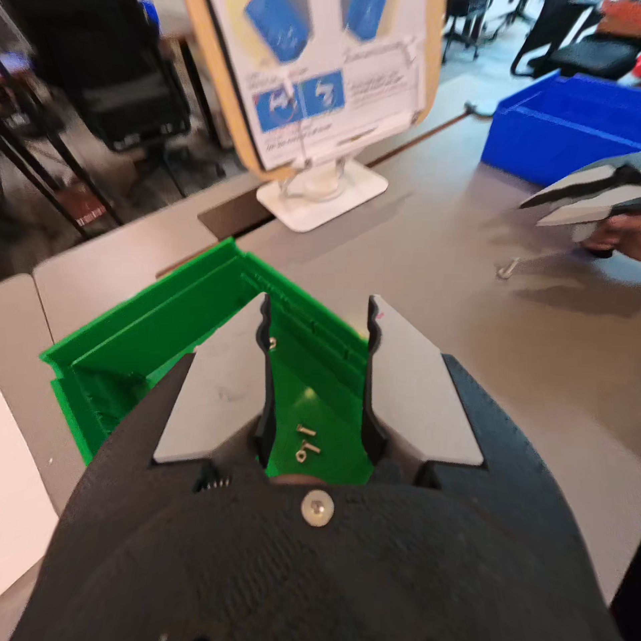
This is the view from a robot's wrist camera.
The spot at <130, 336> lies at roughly 11 inches from the camera.
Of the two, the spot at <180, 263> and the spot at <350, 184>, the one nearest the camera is the spot at <180, 263>.
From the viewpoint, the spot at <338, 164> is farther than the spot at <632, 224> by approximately 9 inches.
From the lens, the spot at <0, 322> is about 15 inches away.
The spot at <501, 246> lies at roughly 17 inches from the camera.
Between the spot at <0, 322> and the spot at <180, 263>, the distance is 10 inches.
